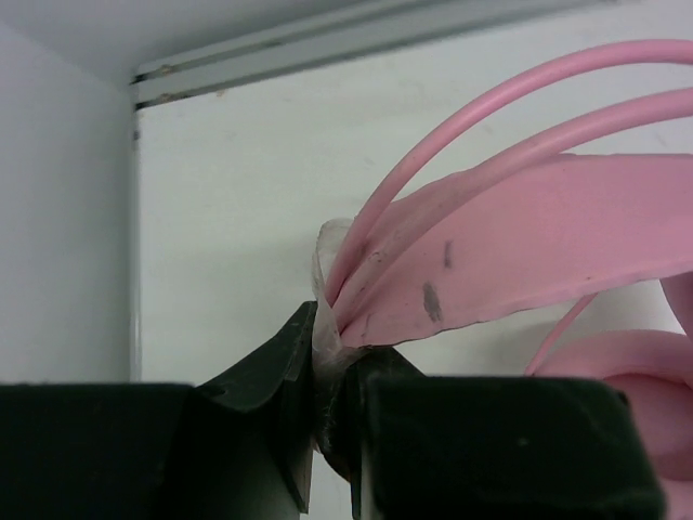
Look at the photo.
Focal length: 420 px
**Question:** Say the depth of the pink headband seen at column 520, row 249. Answer in centimeters. Round it. Don't use digits.
**Answer:** nine centimetres

**Question:** How much greater is the camera distance to pixel column 221, row 205 than to pixel column 407, row 147? Answer in centimeters. Round it. Don't use digits.
**Answer:** five centimetres

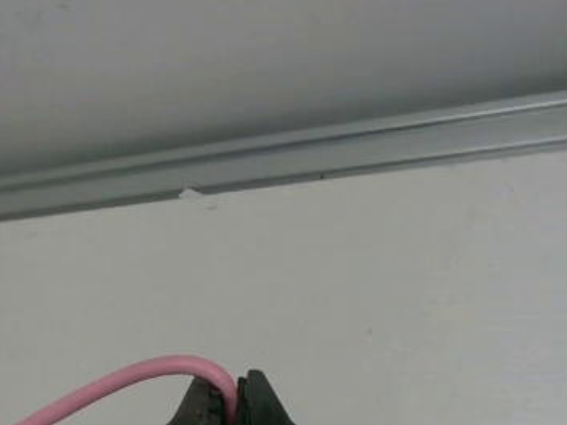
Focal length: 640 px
**Question:** Say the depth of pixel column 360, row 287. Answer in centimeters. Round it. Don't use digits.
**Answer:** forty-one centimetres

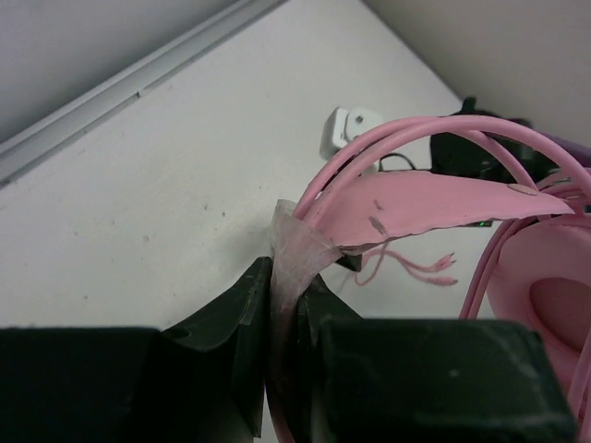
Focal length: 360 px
**Question:** Say the depth of pixel column 10, row 128. Answer in centimeters. Round it. Don't use digits.
**Answer:** forty-eight centimetres

